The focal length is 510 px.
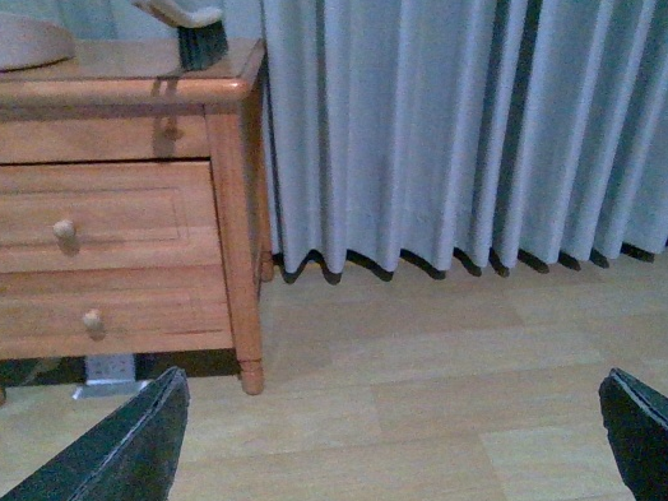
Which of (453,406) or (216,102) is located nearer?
(216,102)

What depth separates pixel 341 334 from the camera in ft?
3.358

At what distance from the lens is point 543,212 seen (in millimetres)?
1072

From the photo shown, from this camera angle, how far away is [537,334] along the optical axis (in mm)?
1013

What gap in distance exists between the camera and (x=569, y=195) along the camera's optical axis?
1038mm

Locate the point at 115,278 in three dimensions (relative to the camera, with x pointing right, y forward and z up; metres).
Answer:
(-0.304, 0.712, -0.039)

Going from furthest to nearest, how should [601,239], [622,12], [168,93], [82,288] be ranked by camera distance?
[601,239] > [622,12] > [82,288] > [168,93]

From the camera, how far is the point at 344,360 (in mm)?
957

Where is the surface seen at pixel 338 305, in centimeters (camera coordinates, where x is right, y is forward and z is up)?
(1.0, 111.0, -12.1)

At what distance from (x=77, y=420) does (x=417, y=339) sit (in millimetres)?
619

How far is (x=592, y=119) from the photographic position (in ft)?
3.227

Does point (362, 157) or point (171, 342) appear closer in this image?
point (171, 342)

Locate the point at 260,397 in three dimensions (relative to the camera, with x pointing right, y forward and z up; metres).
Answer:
(-0.126, 0.867, -0.253)

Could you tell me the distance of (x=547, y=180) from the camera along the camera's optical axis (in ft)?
3.417

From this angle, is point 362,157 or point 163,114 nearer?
point 163,114

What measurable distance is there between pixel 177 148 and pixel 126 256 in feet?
0.572

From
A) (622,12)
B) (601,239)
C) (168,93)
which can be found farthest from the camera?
(601,239)

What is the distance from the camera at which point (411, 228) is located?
1101mm

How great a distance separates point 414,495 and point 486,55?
75.1cm

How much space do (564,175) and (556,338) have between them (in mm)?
329

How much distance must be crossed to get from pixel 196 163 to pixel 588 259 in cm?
100.4

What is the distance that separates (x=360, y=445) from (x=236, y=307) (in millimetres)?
287

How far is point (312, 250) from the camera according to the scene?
42.87 inches
